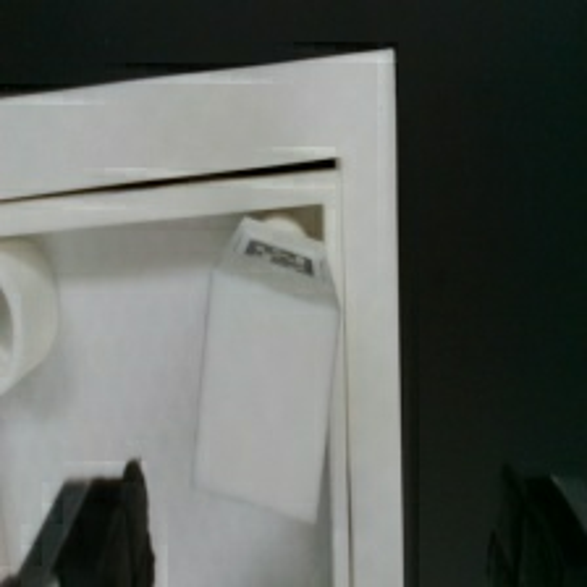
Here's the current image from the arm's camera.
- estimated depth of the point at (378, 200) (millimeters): 155
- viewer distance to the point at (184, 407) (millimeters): 189
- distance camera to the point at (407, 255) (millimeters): 183
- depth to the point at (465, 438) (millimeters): 193
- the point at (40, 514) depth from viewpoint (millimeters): 194
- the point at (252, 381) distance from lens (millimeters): 96
